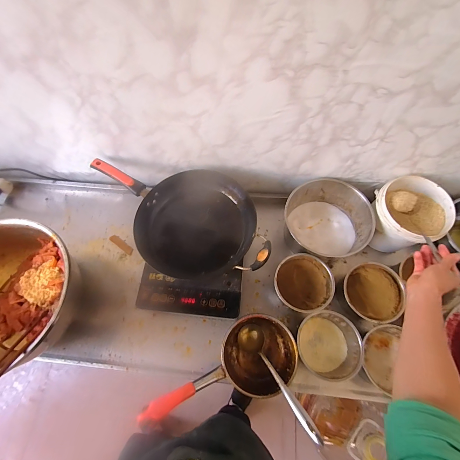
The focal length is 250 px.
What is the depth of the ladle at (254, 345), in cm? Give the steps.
Endpoints: (247, 324), (315, 444)
Actual span ~ 31.3 cm
Span in the image = sqrt((315 - 247)**2 + (444 - 324)**2) = 138 px
Depth = focal length * actual span / span in the image = 250 * 31.3 / 138 = 56.7 cm
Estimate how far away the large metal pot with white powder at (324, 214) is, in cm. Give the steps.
Endpoints: (284, 218), (374, 218)
Actual span ~ 26.3 cm
Span in the image = 374 - 284 = 90 px
Depth = focal length * actual span / span in the image = 250 * 26.3 / 90 = 73.1 cm
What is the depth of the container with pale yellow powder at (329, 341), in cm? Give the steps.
Endpoints: (329, 310), (329, 380)
Actual span ~ 17.6 cm
Span in the image = 380 - 310 = 70 px
Depth = focal length * actual span / span in the image = 250 * 17.6 / 70 = 62.9 cm
